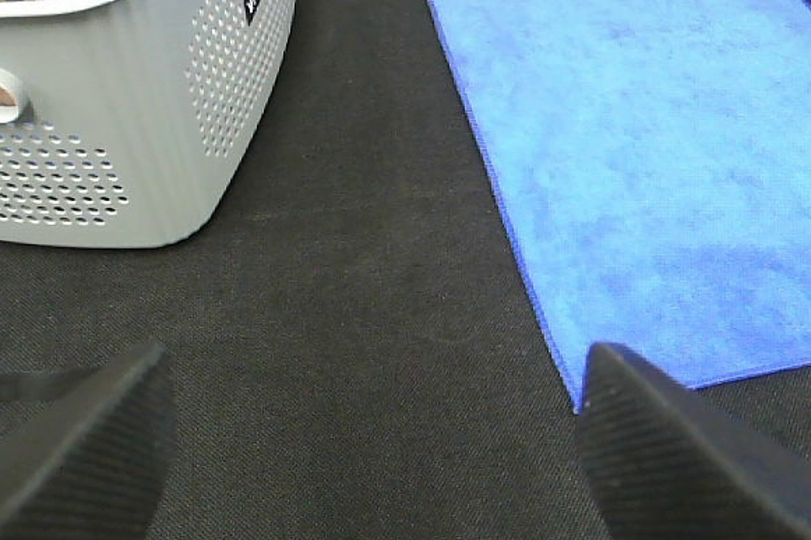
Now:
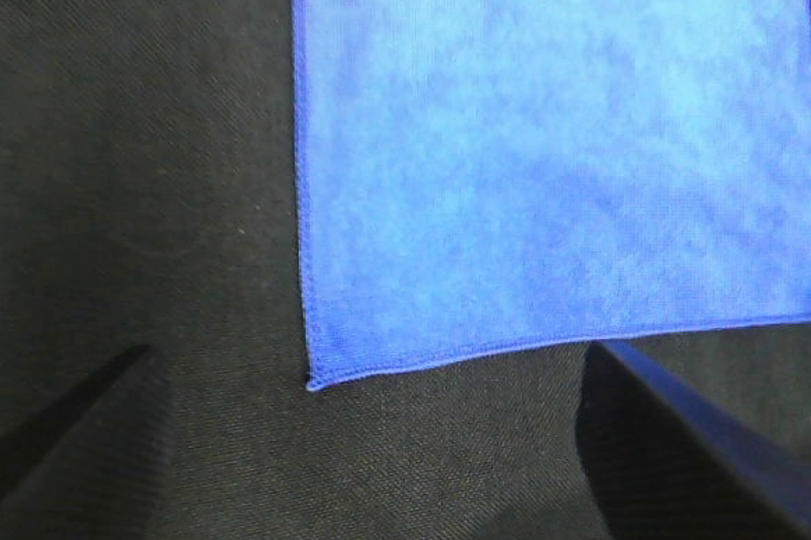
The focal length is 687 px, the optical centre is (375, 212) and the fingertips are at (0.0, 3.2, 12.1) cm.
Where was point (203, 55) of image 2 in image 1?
[452, 237]
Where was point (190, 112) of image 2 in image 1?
[452, 266]
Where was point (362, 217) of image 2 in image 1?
[579, 305]
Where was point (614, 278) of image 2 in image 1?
out of view
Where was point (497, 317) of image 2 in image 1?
[716, 357]
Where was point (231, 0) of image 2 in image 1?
[462, 210]
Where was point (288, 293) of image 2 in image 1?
[541, 357]
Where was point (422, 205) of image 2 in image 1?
[621, 291]
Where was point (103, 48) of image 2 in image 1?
[398, 243]
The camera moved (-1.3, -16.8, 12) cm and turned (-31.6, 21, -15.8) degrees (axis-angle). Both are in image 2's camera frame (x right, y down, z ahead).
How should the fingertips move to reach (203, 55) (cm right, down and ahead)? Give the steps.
Match in image 1: (452, 237)
Lens distortion: small
Corrected for the turn = (452, 237) rotated by (31.6, -21, 15.8) degrees = (234, -196)
Disparity in y = -196 - 55 = -251 px
Pixels from centre = -196 - 212 = -408 px
Depth = (focal length × move down - pixels from centre × move ahead) / disparity = (687 × (-16.8) - (-408) × 12) / (-251) = (-11541.6 - (-4896)) / (-251) = -6645.6 / (-251) = 26.5 cm
Right of the camera = (x - centre x) × depth / focal length = (203 - 375) × 26.5 / 687 = -6.6 cm
Down from the camera = (y - centre y) × depth / focal length = (55 - 212) × 26.5 / 687 = -6.1 cm
From the fingertips = (right, down, depth) - fingertips = (-6.6, -6.1, 26.5) - (0.0, 3.2, 12.1) = (-6.6, -9.3, 14.4) cm
Between the fingers? no
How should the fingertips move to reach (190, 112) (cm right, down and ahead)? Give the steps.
Match in image 1: (452, 266)
Lens distortion: small
Corrected for the turn = (452, 266) rotated by (31.6, -21, 15.8) degrees = (225, -160)
Disparity in y = -160 - 112 = -272 px
Pixels from centre = -160 - 212 = -372 px
Depth = (focal length × move down - pixels from centre × move ahead) / disparity = (687 × (-16.8) - (-372) × 12) / (-272) = (-11541.6 - (-4464)) / (-272) = -7077.6 / (-272) = 26.0 cm
Right of the camera = (x - centre x) × depth / focal length = (190 - 375) × 26.0 / 687 = -7.0 cm
Down from the camera = (y - centre y) × depth / focal length = (112 - 212) × 26.0 / 687 = -3.8 cm
From the fingertips = (right, down, depth) - fingertips = (-7.0, -3.8, 26.0) - (0.0, 3.2, 12.1) = (-7.0, -7.0, 13.9) cm
Between the fingers? no
